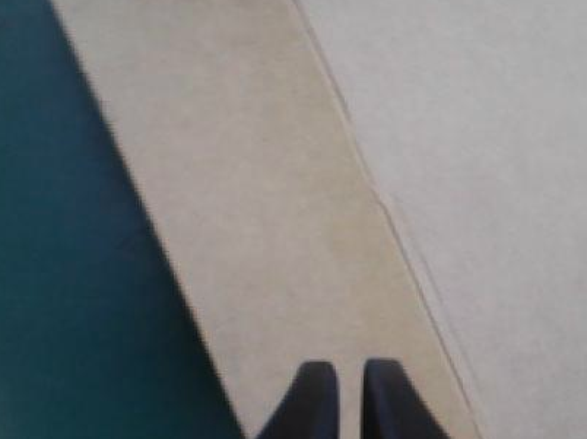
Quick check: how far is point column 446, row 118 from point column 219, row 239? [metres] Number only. 0.105
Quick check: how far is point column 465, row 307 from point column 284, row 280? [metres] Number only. 0.075
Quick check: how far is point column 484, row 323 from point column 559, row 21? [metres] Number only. 0.135
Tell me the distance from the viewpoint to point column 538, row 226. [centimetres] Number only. 29.5
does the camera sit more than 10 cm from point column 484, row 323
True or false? true
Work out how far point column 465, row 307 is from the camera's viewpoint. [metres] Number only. 0.288
